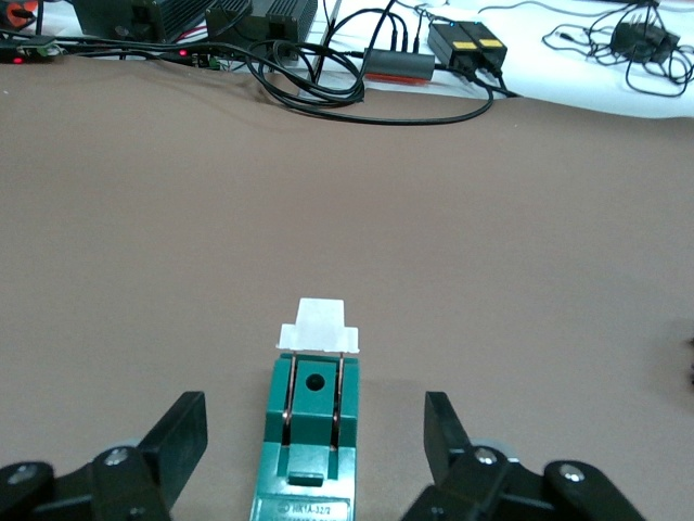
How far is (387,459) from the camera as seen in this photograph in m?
0.22

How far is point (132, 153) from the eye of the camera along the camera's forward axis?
39.0cm

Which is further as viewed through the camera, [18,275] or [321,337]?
[18,275]

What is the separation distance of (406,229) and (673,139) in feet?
1.25

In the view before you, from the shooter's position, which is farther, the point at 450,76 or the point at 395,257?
the point at 450,76

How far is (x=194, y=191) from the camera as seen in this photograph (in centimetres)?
35.7

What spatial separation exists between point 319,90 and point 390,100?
9.0 centimetres

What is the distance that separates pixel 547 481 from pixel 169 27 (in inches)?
25.88

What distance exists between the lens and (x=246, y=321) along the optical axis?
27.1cm

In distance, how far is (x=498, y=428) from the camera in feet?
0.77

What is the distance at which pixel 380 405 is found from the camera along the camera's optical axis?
238 millimetres

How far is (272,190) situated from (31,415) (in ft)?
0.75

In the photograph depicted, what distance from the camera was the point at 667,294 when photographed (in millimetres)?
314

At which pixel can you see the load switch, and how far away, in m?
(309, 434), 0.186 m

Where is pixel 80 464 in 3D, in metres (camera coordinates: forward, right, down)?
(0.205, -0.133, 0.098)

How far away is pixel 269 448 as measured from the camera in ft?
0.61

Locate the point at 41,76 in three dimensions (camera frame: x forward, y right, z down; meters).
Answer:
(0.479, -0.354, -0.217)

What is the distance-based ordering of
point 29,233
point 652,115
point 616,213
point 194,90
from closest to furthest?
point 29,233, point 616,213, point 194,90, point 652,115
